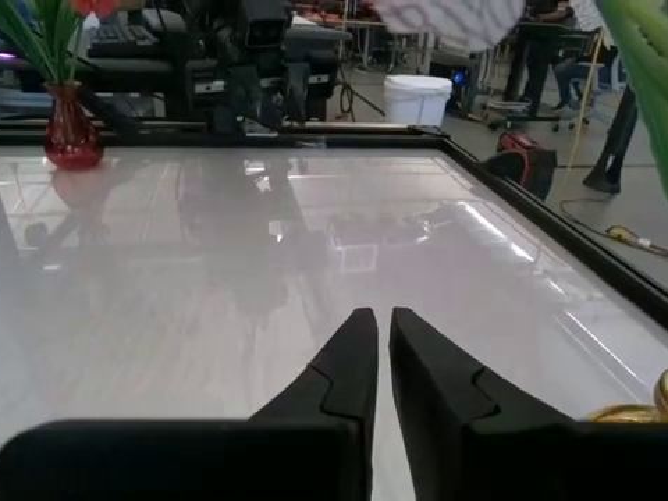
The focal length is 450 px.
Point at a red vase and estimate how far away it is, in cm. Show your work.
Pixel: (74, 148)
Edges: (73, 82), (73, 169)
Span in pixels = 169 − 82 = 87 px
Actual span ≈ 10.7 cm
Depth = focal length × actual span ÷ span in pixels = 450 × 10.7 ÷ 87 = 55.3 cm
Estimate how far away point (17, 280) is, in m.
0.36
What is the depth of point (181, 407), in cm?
25.9
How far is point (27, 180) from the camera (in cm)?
53.0
